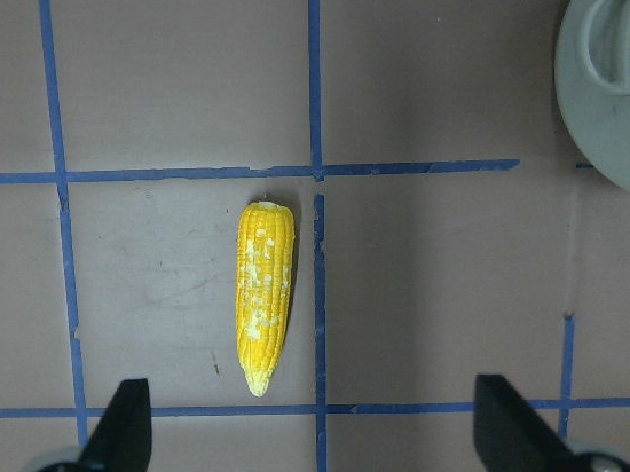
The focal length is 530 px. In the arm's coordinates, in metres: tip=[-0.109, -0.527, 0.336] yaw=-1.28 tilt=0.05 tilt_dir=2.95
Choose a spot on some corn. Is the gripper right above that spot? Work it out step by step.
Corn: pixel (267, 222)
Spot straight below the gripper: (289, 212)
Offset right in the image ≈ -0.018 m
Offset up in the image ≈ -0.006 m
Image right, in the arm's axes = (cos(yaw), sin(yaw)) = (cos(-1.28), sin(-1.28)) = (0.287, -0.958)
Image up, in the arm's axes = (-sin(yaw), cos(yaw)) = (0.958, 0.287)
Move = offset right · image right + offset up · image up = -0.018 · (0.287, -0.958) + (-0.006) · (0.958, 0.287) = (-0.011, 0.016) m
New position = tip + move = (-0.109, -0.527) + (-0.011, 0.016) = (-0.120, -0.511) m
Length of the move = √((-0.011)² + 0.016²) = 0.019 m
Lined up (within 0.02 m)? 0.019 < 0.02, so yes
